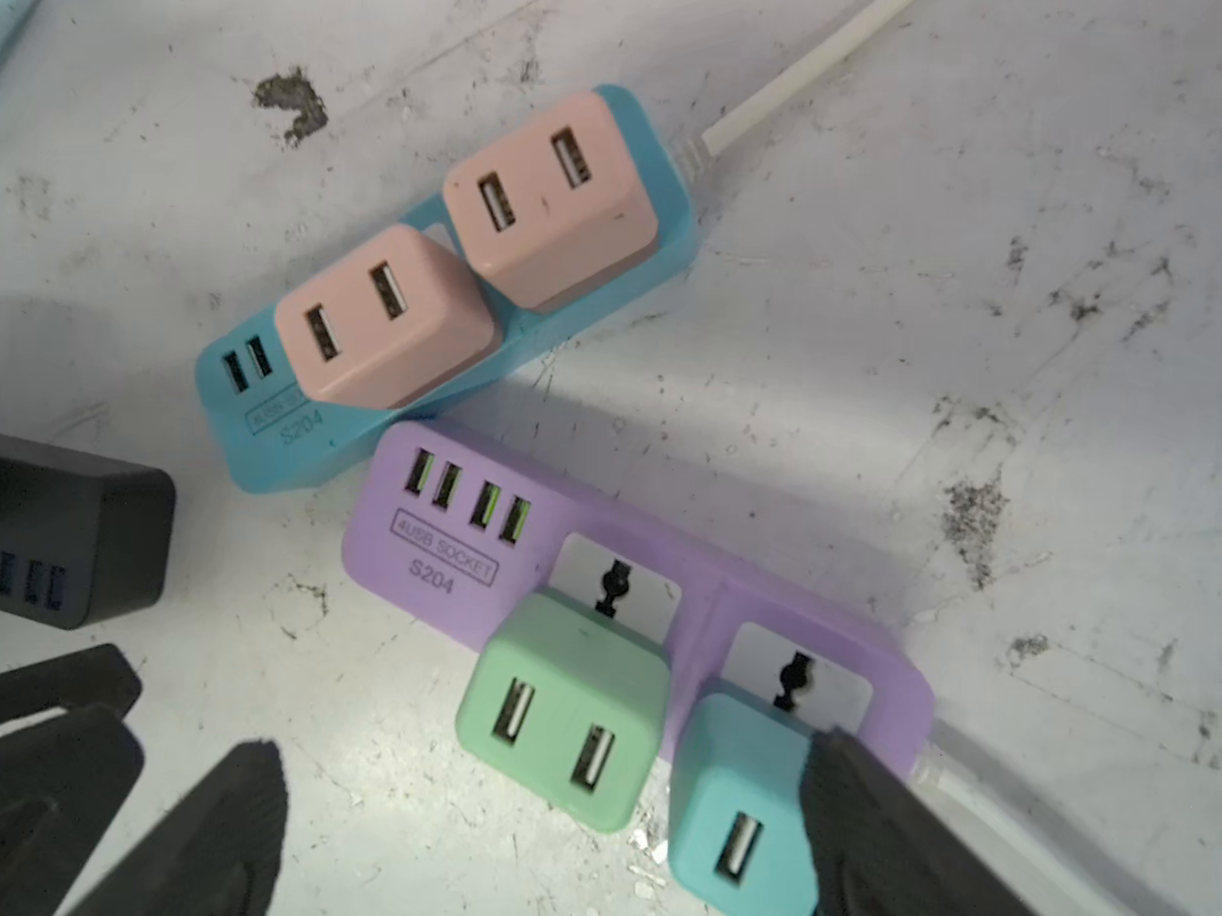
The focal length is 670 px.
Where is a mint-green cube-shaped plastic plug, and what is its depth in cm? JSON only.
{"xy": [563, 709], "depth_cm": 13.7}
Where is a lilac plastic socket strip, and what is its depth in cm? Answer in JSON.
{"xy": [470, 554], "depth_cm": 19.1}
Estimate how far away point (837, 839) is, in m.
0.079
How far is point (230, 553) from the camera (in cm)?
24.5
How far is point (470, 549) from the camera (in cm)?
19.1
